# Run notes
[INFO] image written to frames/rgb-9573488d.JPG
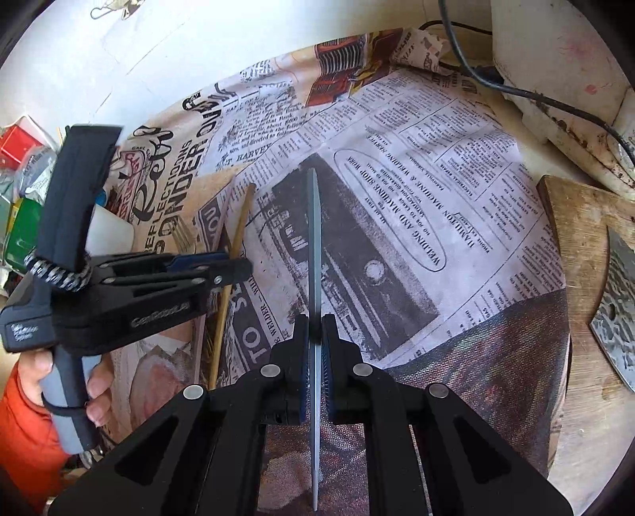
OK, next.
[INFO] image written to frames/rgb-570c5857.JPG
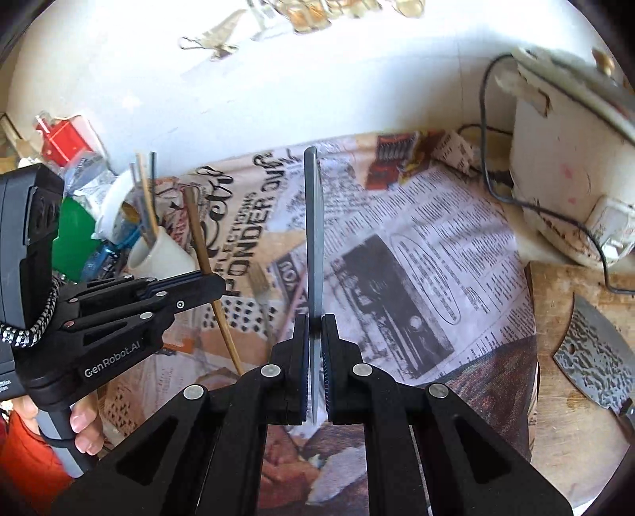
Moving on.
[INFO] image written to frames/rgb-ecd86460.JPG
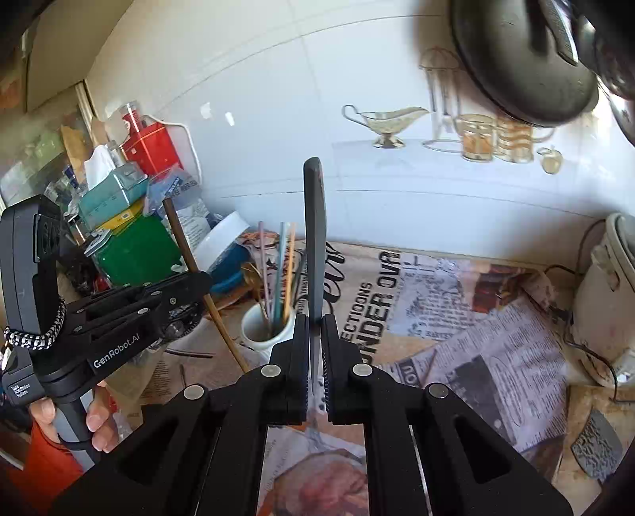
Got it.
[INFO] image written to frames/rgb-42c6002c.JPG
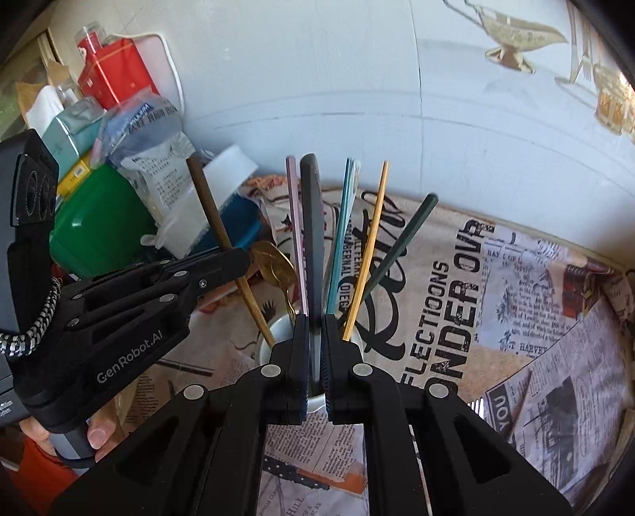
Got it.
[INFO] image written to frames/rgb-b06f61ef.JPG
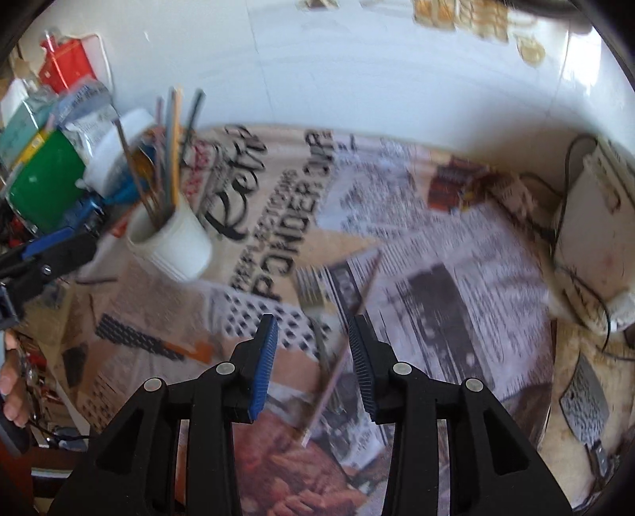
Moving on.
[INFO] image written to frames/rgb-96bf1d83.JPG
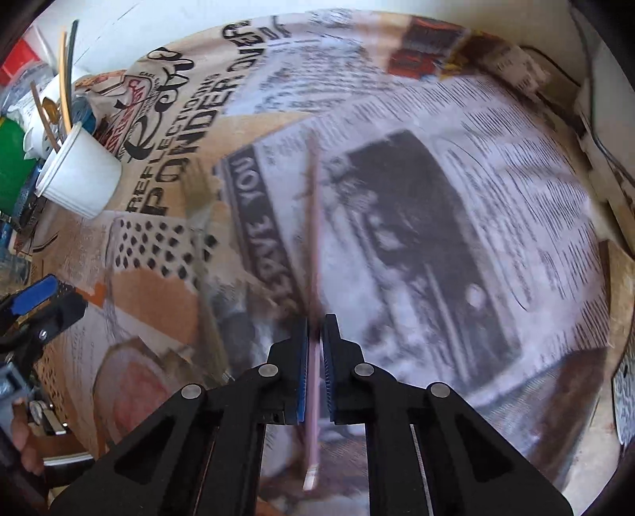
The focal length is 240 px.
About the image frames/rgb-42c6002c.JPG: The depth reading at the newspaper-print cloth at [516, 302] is 23.7 centimetres.
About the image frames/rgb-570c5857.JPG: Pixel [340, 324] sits 25.9 centimetres from the camera.
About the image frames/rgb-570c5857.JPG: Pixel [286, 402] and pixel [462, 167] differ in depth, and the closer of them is pixel [286, 402].
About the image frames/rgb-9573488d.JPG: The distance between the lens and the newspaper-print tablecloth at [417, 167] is 17.1 centimetres.
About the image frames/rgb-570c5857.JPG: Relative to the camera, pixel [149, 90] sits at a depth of 31.2 centimetres.
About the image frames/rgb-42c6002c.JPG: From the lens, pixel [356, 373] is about 7.5 centimetres away.
